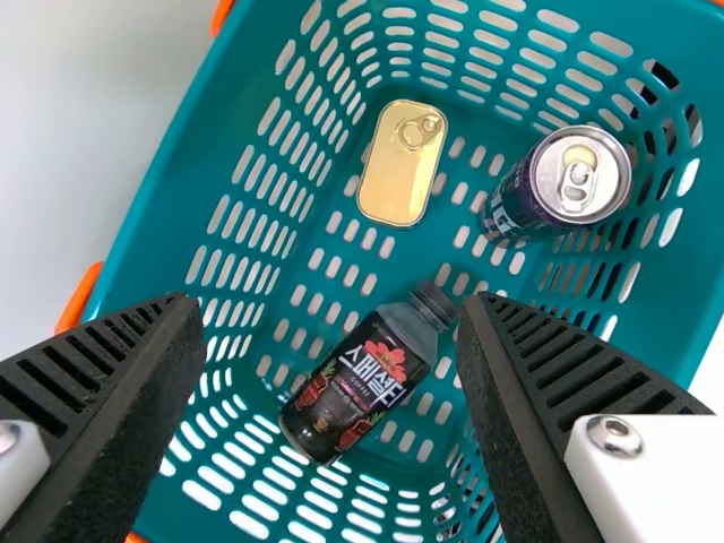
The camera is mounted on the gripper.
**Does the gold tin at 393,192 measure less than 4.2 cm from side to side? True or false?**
False

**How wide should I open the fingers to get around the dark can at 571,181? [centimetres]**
~5.1 cm

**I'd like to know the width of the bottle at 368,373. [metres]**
~0.062 m

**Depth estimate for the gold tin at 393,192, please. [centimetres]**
~35.0 cm

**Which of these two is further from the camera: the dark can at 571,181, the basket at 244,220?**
The basket

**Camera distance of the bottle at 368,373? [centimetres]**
~32.7 cm

